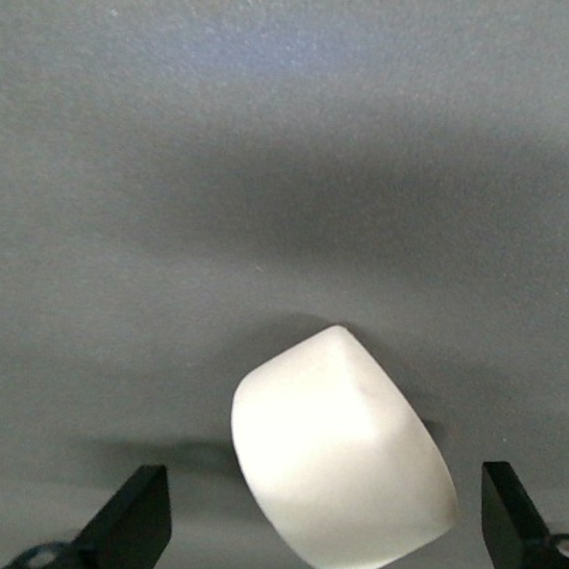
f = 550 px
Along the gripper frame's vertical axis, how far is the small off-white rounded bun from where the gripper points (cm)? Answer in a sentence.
The vertical component of the small off-white rounded bun's offset from the gripper axis, in the wrist image, is 2.8 centimeters up.
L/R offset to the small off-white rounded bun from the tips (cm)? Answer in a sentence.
With respect to the gripper tips, the lateral displacement of the small off-white rounded bun is 0.5 centimeters to the right.
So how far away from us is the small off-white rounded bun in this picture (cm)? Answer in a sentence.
Relative to the camera, the small off-white rounded bun sits at a depth of 12.6 centimeters.
